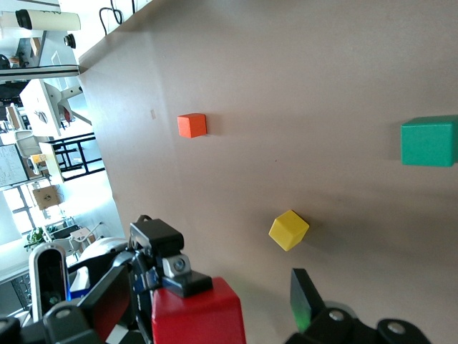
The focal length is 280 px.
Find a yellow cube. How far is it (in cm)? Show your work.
Position in the image: (288, 229)
Edges: (275, 218), (300, 240)
Apparent span = sqrt((300 - 275)**2 + (240 - 218)**2) = 33 px
Physical span ~ 6.3 cm
Depth = focal length * physical span / apparent span = 280 * 6.3 / 33 = 53.5 cm
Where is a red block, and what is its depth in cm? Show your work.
Position in the image: (205, 318)
Edges: (152, 310), (240, 310)
Apparent span = 240 - 152 = 88 px
Physical span ~ 6.0 cm
Depth = focal length * physical span / apparent span = 280 * 6.0 / 88 = 19.1 cm
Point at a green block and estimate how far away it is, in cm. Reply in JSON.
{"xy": [428, 137], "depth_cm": 30.2}
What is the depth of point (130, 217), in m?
1.370
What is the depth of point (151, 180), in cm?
103.9
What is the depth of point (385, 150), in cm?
38.6
